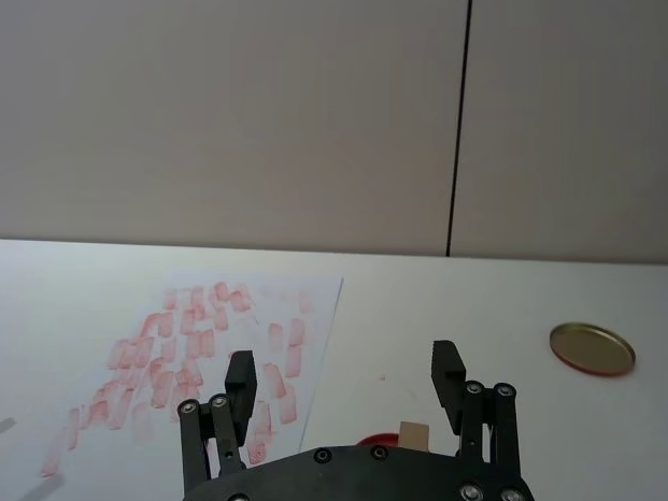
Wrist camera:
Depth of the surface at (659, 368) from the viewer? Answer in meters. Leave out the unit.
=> 0.355
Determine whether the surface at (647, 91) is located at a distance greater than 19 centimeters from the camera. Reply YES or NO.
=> YES
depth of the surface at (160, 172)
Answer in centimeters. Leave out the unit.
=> 52.6
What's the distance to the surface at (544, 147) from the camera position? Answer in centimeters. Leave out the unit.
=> 43.5
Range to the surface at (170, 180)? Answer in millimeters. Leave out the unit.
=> 529
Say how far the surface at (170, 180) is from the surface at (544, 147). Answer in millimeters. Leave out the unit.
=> 433
